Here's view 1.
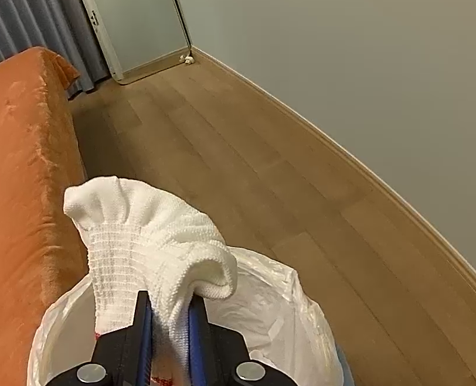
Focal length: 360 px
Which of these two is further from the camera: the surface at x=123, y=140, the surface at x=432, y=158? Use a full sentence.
Seen from the camera, of the surface at x=123, y=140 and the surface at x=432, y=158 the further one is the surface at x=123, y=140.

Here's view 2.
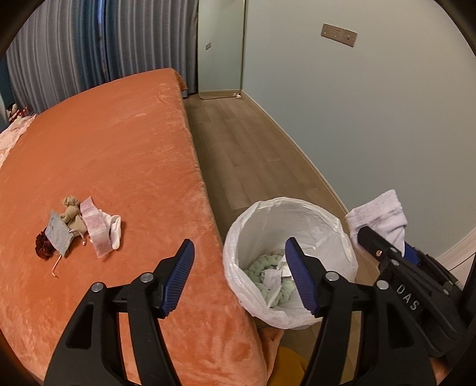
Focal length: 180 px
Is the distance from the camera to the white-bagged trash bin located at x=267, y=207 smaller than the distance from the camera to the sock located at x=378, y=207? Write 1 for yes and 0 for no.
0

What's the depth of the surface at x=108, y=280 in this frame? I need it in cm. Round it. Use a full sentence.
Seen from the camera, the surface at x=108, y=280 lies at a depth of 25 cm.

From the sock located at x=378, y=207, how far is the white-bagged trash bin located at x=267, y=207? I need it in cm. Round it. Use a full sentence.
A string stretched from the sock located at x=378, y=207 to the white-bagged trash bin located at x=267, y=207 would measure 24 cm.

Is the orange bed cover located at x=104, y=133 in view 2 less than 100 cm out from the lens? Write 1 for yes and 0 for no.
1

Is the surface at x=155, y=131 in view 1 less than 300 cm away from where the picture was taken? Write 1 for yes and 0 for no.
1

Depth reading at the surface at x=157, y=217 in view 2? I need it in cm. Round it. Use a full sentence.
Looking through the camera, the surface at x=157, y=217 in view 2 is about 35 cm away.

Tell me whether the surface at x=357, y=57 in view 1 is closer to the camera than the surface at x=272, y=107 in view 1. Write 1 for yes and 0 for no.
1

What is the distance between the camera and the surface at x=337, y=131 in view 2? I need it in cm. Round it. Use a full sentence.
The surface at x=337, y=131 in view 2 sits 89 cm from the camera.

